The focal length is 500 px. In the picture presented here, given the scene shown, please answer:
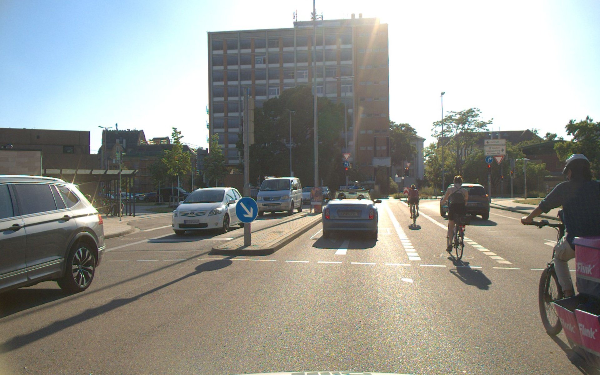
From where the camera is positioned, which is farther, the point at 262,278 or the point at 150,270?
the point at 150,270

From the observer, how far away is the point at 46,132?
171 feet

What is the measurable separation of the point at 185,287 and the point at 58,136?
51.3 metres

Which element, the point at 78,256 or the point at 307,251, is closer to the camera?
the point at 78,256

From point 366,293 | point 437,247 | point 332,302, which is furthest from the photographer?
point 437,247

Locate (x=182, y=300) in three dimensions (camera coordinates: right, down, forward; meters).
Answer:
(-1.67, 1.51, 6.89)

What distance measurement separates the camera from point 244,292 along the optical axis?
7.43 metres

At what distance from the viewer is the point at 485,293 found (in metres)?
7.30

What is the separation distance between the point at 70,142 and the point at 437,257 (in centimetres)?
5077

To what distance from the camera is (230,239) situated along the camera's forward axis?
14521mm

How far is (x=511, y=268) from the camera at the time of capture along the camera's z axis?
9605mm

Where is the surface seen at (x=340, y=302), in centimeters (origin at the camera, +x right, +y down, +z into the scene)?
(47, 150, 674)

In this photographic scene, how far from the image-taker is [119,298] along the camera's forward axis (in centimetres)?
692

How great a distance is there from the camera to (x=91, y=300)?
22.9 ft

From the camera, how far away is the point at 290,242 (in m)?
13.6

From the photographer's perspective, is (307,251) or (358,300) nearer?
(358,300)

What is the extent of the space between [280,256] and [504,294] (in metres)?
5.21

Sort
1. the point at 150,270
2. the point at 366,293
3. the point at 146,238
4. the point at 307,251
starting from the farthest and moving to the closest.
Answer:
the point at 146,238 > the point at 307,251 > the point at 150,270 > the point at 366,293

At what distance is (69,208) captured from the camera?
299 inches

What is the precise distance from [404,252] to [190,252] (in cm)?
501

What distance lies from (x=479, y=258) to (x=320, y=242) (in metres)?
4.55

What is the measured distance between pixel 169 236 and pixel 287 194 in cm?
1074

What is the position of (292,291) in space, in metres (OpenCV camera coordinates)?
(-0.18, 1.52, 7.48)
